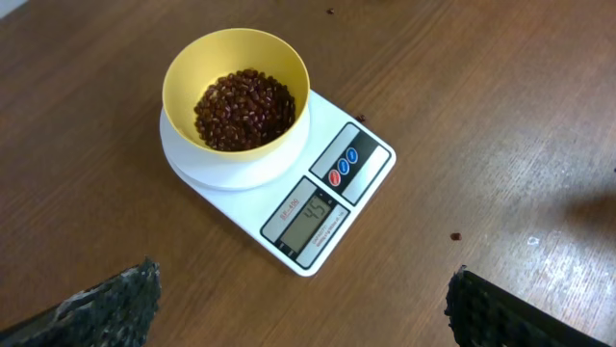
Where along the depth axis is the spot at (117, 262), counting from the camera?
Somewhere near 29.1 cm.
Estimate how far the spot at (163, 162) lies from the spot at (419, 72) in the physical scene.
Estimated: 30.3 cm.
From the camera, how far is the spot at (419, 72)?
I'd estimate 36.4 cm.
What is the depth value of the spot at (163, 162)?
It's about 32.3 cm away.
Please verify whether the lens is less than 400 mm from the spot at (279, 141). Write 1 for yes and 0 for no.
1
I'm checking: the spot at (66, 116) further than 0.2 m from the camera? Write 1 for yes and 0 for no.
1
